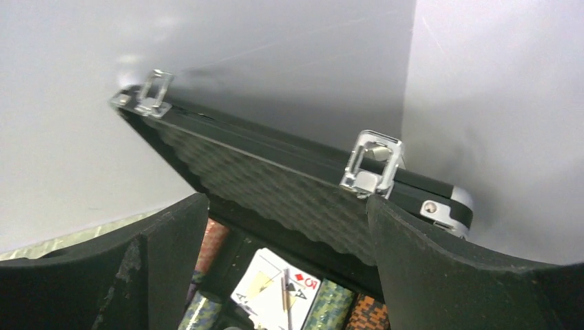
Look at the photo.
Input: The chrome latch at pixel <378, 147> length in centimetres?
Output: 3.9 cm.
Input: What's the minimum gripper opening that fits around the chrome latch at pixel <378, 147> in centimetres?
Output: 2.7 cm.
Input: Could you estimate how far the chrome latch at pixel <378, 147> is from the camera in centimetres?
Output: 18.1 cm.
